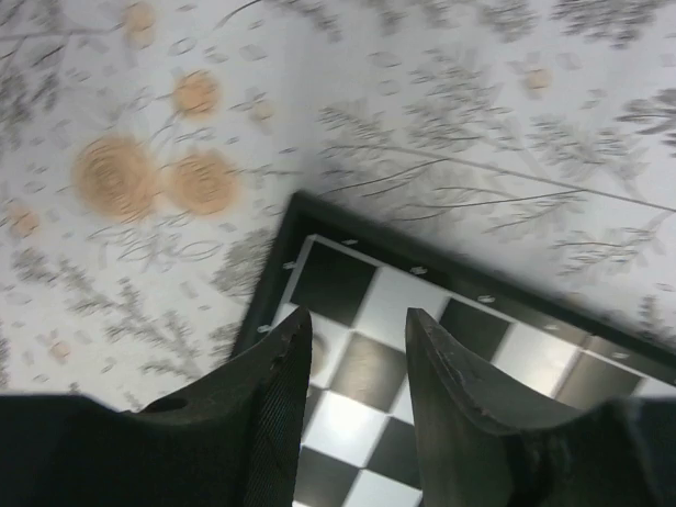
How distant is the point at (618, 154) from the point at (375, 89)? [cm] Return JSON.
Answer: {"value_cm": 10.8}
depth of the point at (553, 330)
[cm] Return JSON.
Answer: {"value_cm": 20.1}
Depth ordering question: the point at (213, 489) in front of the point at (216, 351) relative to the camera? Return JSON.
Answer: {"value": true}
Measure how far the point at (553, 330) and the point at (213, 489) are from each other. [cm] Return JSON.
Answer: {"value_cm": 18.0}
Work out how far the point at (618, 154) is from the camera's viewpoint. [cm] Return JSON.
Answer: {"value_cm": 19.7}
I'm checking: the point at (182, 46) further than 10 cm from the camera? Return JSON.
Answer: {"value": true}
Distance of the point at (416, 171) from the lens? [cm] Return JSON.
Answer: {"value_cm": 20.7}
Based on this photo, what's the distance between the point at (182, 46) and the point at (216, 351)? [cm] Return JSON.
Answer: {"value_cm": 14.0}
